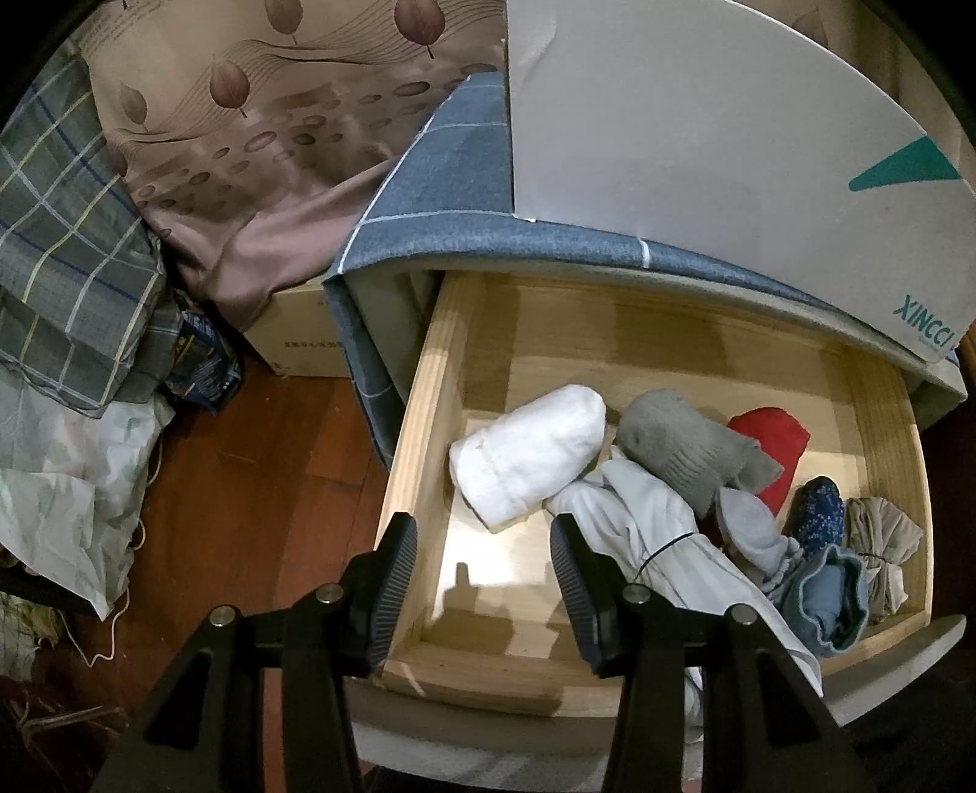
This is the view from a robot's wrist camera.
Query: To move the white box located at (702, 135) off the picture by the shortest route, should it be slid left or right?
Result: Right.
Query: Poking the cardboard box located at (299, 342) so it moves toward the image's vertical centre line: left or right side?
Result: Left.
